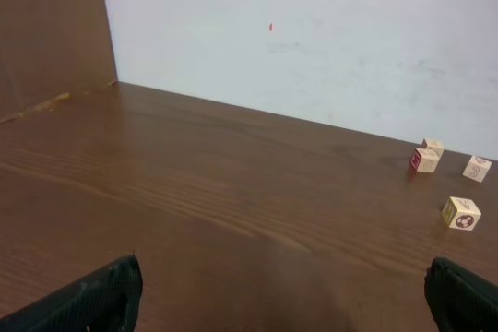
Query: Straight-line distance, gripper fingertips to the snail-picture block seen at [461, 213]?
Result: ~14 in.
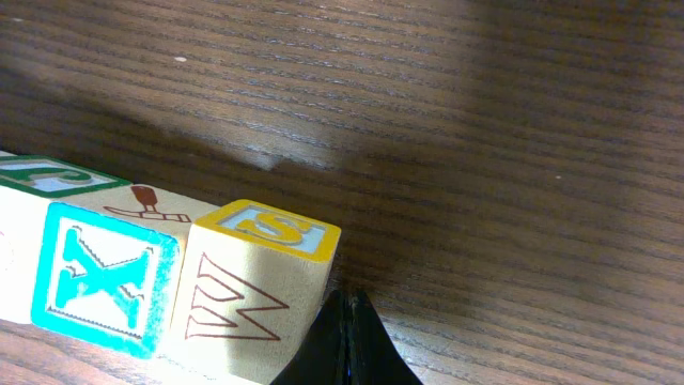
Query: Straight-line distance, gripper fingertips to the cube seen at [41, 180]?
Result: ~3 in.
